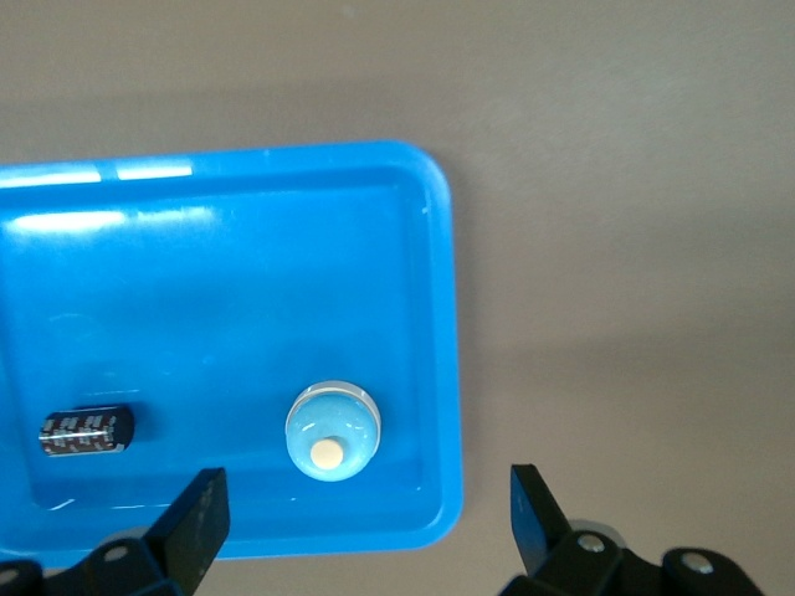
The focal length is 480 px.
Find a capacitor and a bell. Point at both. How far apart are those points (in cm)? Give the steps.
Capacitor: pixel (88, 431), depth ≈ 30.7 cm
Bell: pixel (331, 428), depth ≈ 30.0 cm
Gap in the image plane ≈ 15.8 cm
Depth gap = 30.7 − 30.0 = 0.7 cm
Straight-line distance = √(gap in the image plane² + depth gap²) = √(15.8² + 0.7²) = 15.8 cm
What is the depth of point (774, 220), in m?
0.310
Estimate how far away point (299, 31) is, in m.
0.292
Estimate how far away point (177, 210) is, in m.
0.307
